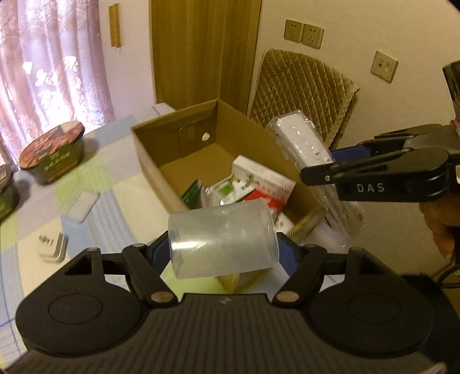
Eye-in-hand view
From the camera's viewpoint, the farther of the cardboard box at (174,156) and the white carton at (275,185) is the cardboard box.
The estimated length of the white carton at (275,185) is 12 cm.
The real width of the white carton at (275,185) is roughly 4 cm.
